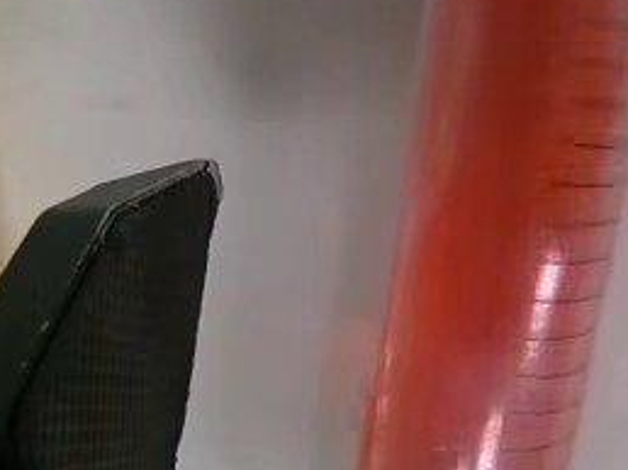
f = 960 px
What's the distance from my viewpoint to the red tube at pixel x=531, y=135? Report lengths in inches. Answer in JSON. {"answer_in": 4.2}
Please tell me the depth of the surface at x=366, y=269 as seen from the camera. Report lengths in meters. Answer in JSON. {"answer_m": 0.135}
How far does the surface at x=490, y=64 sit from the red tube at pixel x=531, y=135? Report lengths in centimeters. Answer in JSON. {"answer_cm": 0.9}
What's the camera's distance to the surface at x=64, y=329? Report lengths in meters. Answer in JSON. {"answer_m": 0.072}
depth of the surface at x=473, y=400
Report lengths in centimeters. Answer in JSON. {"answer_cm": 11.9}
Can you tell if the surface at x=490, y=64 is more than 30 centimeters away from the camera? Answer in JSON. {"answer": false}
